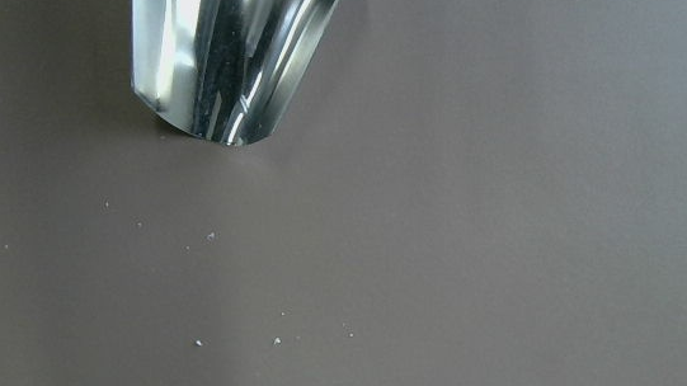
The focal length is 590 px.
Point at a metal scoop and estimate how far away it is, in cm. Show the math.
Pixel: (236, 12)
Edges: (131, 27), (325, 27)
Apparent size = 325 - 131 = 194 px
Actual size ≈ 8.8 cm
Depth = focal length · actual size / apparent size = 590 · 8.8 / 194 = 26.8 cm
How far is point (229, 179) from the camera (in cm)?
29.4
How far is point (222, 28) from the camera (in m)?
0.270
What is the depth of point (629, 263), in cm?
30.5
